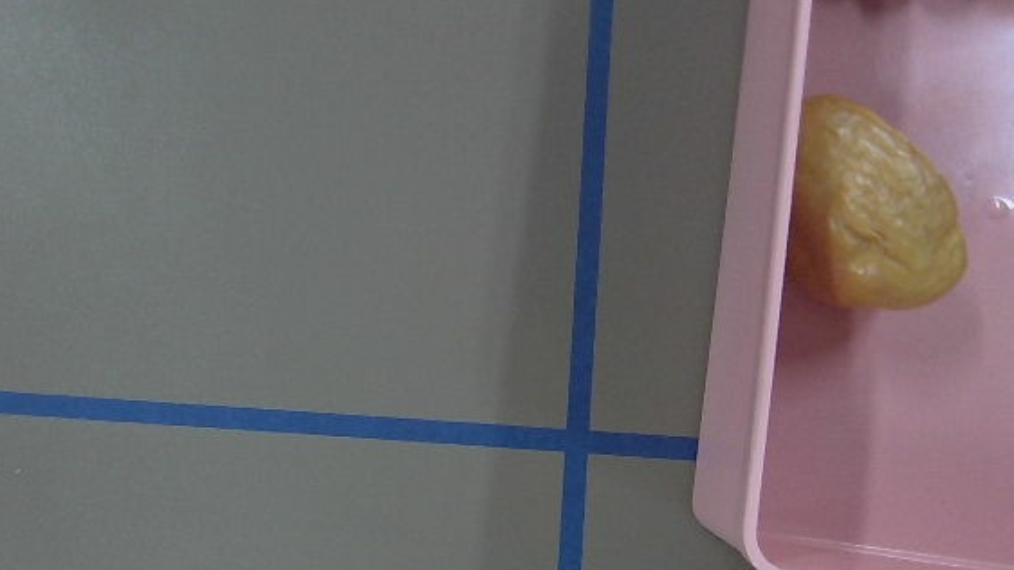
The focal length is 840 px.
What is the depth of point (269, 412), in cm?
37.2
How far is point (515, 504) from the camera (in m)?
0.364
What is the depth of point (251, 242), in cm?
37.9
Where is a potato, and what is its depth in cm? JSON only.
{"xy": [875, 201], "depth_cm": 31.1}
